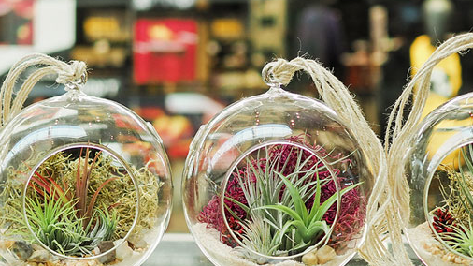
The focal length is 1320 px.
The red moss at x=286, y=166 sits 701 mm from the camera.
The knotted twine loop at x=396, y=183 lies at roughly 715 mm from the camera.
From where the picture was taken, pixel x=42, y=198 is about 710 mm away.
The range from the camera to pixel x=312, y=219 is 698 mm.
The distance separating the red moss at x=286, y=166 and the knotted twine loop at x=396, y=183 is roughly 63 mm.
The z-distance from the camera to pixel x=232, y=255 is 711 mm.
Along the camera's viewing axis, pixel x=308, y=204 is 702 mm out.
